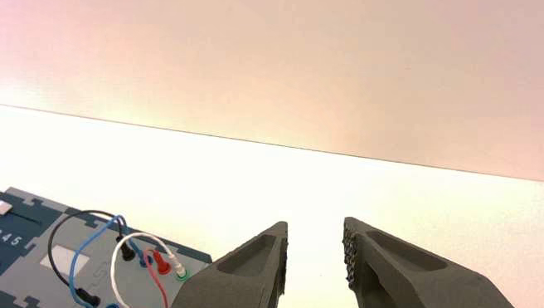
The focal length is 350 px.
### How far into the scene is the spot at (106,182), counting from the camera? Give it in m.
The depth is 0.572 m.

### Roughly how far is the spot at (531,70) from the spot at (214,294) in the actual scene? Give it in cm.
It comes to 48.5 cm.

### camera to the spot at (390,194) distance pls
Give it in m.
I'd estimate 0.514 m.

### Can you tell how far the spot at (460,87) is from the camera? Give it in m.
Estimated at 0.444 m.

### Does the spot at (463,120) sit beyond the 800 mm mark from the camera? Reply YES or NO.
NO

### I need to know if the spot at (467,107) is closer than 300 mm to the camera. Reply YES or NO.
NO

